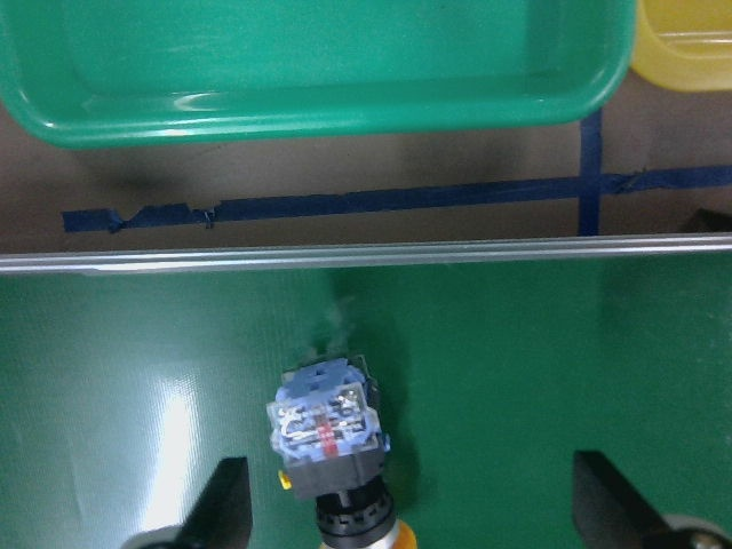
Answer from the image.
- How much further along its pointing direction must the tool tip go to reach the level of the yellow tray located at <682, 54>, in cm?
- About 6.3 centimetres
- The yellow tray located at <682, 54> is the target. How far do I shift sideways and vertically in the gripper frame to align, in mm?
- Right 111 millimetres and up 138 millimetres
